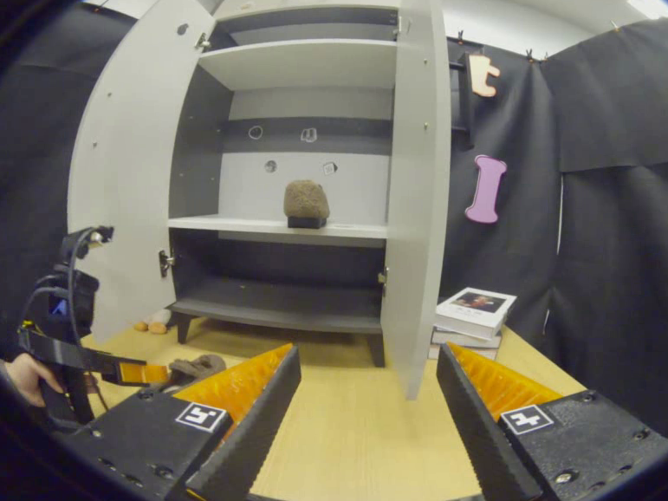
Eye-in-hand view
the spot at x=558, y=269 z distance from camera (meters): 0.894
depth diff the spot at x=372, y=159 - the spot at x=141, y=276 (meters): 0.282
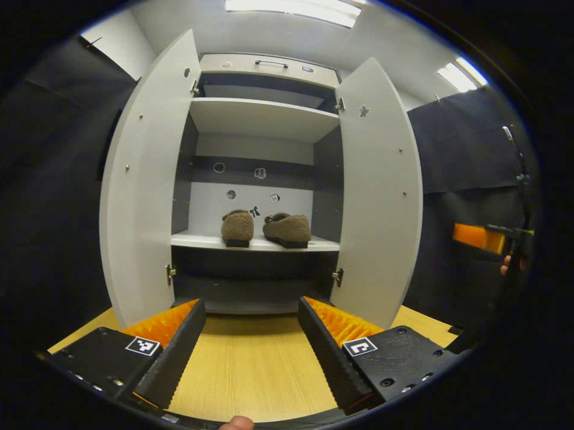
the spot at x=270, y=143 z distance from camera (meters): 0.754
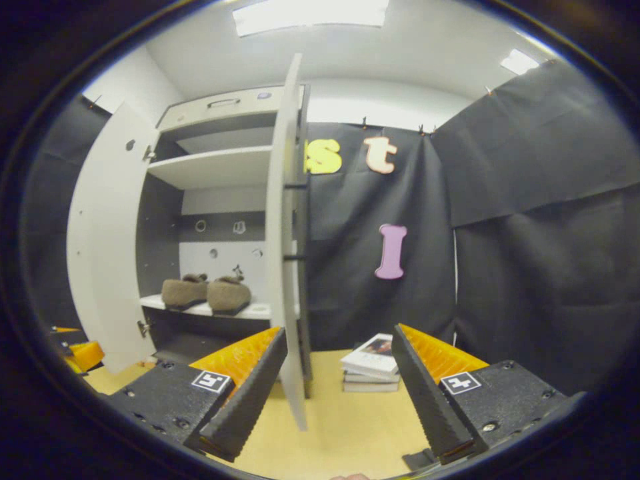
the spot at x=475, y=249 z distance from camera (meters): 0.822
